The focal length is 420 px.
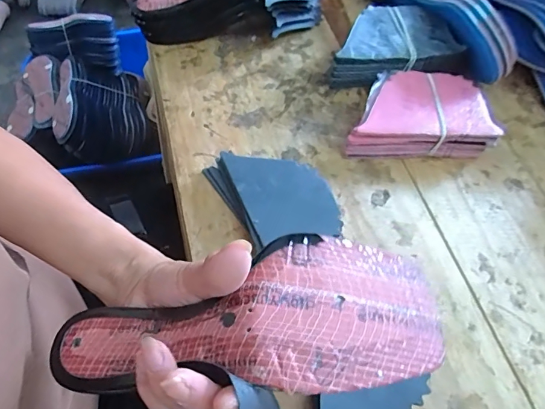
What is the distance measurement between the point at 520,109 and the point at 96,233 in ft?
1.590

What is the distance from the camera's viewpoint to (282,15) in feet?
1.707

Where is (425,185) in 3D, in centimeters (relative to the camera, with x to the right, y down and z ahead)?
(14.8, -1.9, 46.5)

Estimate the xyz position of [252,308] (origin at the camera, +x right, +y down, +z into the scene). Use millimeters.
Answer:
(-12, 52, 212)

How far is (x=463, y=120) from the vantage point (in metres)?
0.467

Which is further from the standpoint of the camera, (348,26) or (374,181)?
(348,26)

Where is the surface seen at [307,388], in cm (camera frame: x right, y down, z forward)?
(1.4, 8.4, 19.8)

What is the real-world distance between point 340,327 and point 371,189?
0.255 meters

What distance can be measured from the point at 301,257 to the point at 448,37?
0.389 meters

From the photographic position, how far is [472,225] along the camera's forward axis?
0.451 metres

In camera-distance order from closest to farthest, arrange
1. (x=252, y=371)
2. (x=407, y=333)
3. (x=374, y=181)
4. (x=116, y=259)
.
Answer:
(x=252, y=371) → (x=407, y=333) → (x=116, y=259) → (x=374, y=181)

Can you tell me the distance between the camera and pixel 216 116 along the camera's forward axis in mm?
481

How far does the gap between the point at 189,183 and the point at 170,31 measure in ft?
0.734

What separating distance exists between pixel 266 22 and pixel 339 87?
0.121 metres

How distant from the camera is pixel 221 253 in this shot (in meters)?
0.205

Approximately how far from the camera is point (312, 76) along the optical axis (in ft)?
1.725

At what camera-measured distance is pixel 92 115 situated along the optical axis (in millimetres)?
998

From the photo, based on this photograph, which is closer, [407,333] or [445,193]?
[407,333]

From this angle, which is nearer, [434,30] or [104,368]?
[104,368]

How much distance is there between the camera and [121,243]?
11.48 inches

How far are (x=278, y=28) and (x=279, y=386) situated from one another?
1.463ft

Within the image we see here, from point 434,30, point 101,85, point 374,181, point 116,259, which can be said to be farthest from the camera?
point 101,85

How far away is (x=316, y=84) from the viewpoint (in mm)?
519
